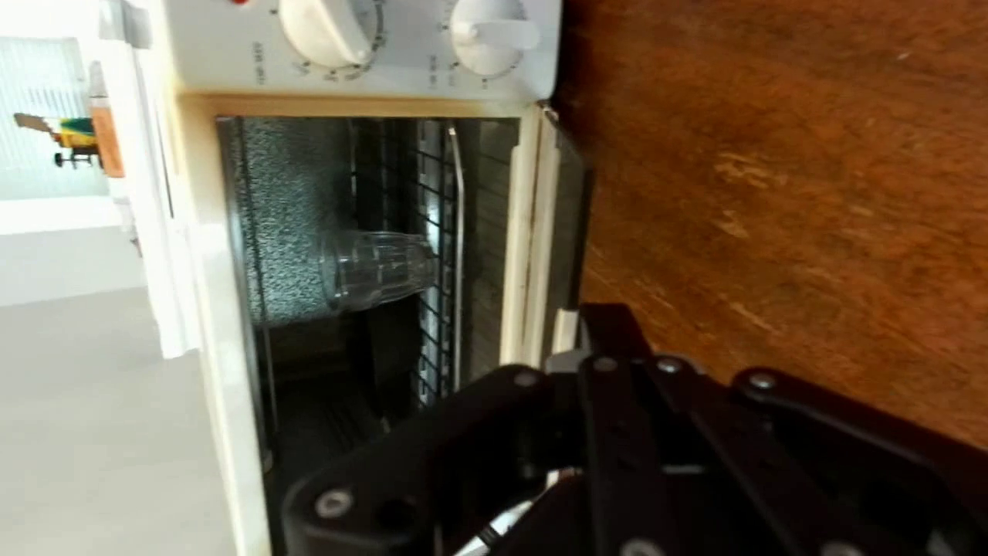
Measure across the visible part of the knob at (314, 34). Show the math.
True span ≈ 3.1 cm
Opposite edges: (285, 34), (365, 34)
Apparent span = 365 - 285 = 80 px
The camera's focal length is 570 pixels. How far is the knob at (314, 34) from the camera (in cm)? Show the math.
Distance from the camera = focal length * true span / apparent span = 570 * 3.1 / 80 = 22.1 cm
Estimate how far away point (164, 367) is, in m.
1.821
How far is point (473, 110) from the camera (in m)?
0.294
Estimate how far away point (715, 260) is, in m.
0.249
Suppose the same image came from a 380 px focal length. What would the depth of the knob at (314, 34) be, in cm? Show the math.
Distance from the camera = focal length * true span / apparent span = 380 * 3.1 / 80 = 14.7 cm
